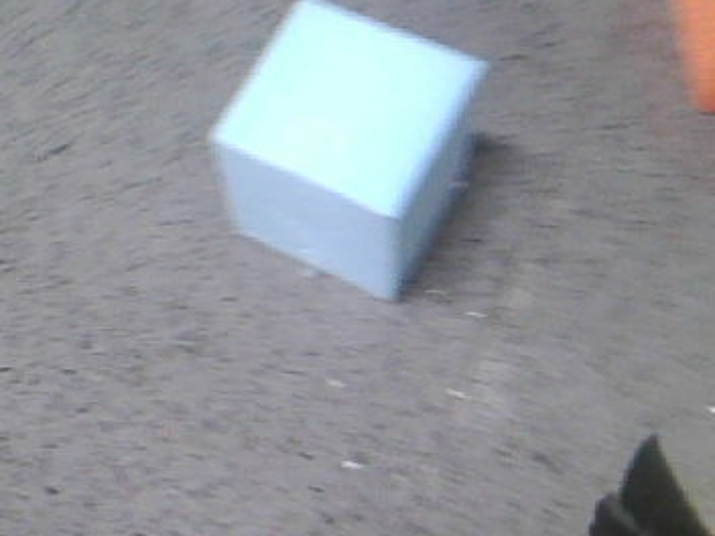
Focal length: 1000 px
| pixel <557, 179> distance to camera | 35.6cm. |
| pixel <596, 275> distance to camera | 33.9cm. |
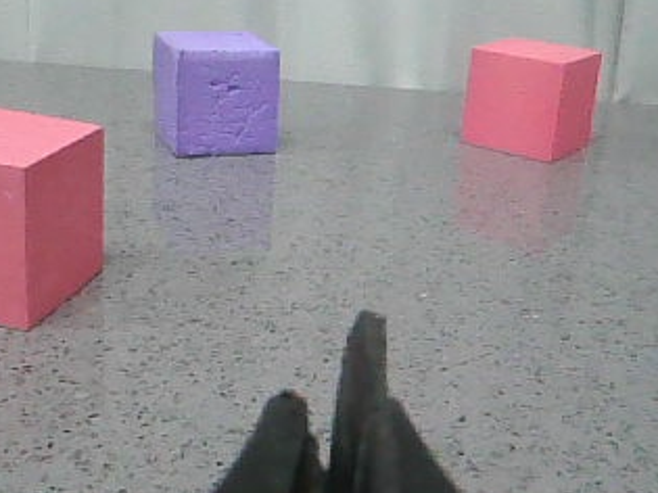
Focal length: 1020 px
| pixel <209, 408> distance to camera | 32.3cm. |
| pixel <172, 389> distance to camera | 33.3cm. |
